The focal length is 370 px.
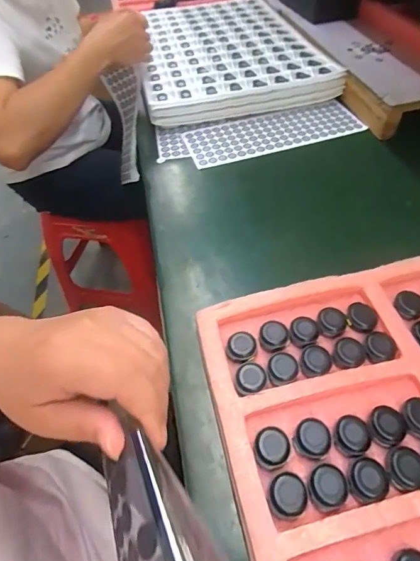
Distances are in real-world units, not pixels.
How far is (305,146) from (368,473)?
0.466m

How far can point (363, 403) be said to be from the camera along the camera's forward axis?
0.342 metres

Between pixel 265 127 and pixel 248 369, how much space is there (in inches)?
17.44

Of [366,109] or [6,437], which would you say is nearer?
[6,437]

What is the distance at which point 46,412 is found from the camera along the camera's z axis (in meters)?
0.213

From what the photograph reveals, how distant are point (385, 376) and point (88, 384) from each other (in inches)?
10.47

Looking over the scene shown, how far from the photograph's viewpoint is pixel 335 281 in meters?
0.402

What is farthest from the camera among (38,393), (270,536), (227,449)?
(227,449)

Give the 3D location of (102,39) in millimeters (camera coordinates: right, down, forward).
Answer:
(-172, -383, 553)

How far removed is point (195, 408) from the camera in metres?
0.362

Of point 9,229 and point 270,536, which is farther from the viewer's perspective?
point 9,229

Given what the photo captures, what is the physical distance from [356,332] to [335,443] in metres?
0.107

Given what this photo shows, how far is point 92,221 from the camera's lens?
959 millimetres

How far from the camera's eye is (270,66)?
0.646m

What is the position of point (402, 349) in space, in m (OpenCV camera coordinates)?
(0.182, 0.064, 0.359)

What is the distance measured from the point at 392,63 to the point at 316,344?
543 mm

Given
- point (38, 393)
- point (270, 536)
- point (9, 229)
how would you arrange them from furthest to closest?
point (9, 229)
point (270, 536)
point (38, 393)

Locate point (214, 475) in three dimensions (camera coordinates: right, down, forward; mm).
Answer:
(4, 158, 329)

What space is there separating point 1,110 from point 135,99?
273 mm

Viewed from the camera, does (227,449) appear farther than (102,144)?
No

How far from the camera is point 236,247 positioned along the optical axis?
48.9cm

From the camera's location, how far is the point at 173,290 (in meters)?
0.444

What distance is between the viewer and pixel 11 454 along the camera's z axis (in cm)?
28.9
